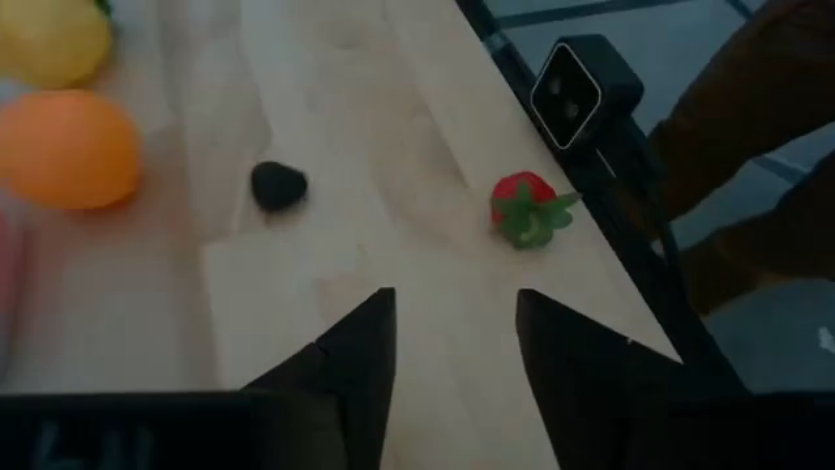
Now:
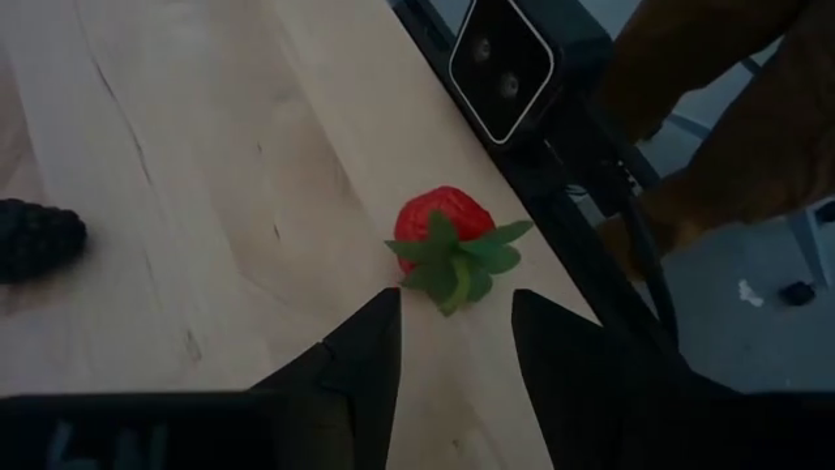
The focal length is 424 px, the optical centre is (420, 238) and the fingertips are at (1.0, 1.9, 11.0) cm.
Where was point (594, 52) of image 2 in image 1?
[628, 91]
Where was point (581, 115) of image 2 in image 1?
[619, 131]
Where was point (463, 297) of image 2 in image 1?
[533, 240]
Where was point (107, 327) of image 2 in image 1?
[318, 240]
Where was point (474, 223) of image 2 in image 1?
[543, 193]
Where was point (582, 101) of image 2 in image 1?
[620, 122]
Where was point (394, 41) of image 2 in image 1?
[491, 79]
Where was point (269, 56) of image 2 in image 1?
[405, 86]
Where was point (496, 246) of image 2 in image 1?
[557, 209]
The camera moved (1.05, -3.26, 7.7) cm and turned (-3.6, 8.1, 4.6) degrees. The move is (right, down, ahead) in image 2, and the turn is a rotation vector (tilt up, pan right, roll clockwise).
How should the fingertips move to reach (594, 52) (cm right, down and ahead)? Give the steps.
Same point in image 1: (628, 91)
Lens distortion: small
With the camera's turn undone = (628, 91) rotated by (3.6, -8.1, -4.6) degrees = (549, 56)
Shift in x = 549 − 594 = -45 px
Pixels from centre = 549 − 420 = 129 px
Depth = (focal length × move right − pixels from centre × move ahead) ÷ shift = (424 × 1.05 − 129 × 7.7) ÷ (-45) = (445.2 − 993.3) ÷ (-45) = -548.1 ÷ (-45) = 12.2 cm
Right of the camera = (x − centre x) × depth ÷ focal length = (594 − 420) × 12.2 ÷ 424 = 5.0 cm
Down from the camera = (y − centre y) × depth ÷ focal length = (52 − 238) × 12.2 ÷ 424 = -5.4 cm
Offset = (right, down, depth) − fingertips = (5.0, -5.4, 12.2) − (1.0, 1.9, 11.0) = (4.0, -7.3, 1.2) cm
Between the fingers? no
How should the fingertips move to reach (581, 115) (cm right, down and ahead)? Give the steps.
Same point in image 1: (619, 131)
Lens distortion: small
With the camera's turn undone = (619, 131) rotated by (3.6, -8.1, -4.6) degrees = (543, 96)
Shift in x = 543 − 581 = -38 px
Pixels from centre = 543 − 420 = 123 px
Depth = (focal length × move right − pixels from centre × move ahead) ÷ shift = (424 × 1.05 − 123 × 7.7) ÷ (-38) = (445.2 − 947.1) ÷ (-38) = -501.9 ÷ (-38) = 13.2 cm
Right of the camera = (x − centre x) × depth ÷ focal length = (581 − 420) × 13.2 ÷ 424 = 5.0 cm
Down from the camera = (y − centre y) × depth ÷ focal length = (115 − 238) × 13.2 ÷ 424 = -3.8 cm
Offset = (right, down, depth) − fingertips = (5.0, -3.8, 13.2) − (1.0, 1.9, 11.0) = (4.0, -5.7, 2.2) cm
Between the fingers? no
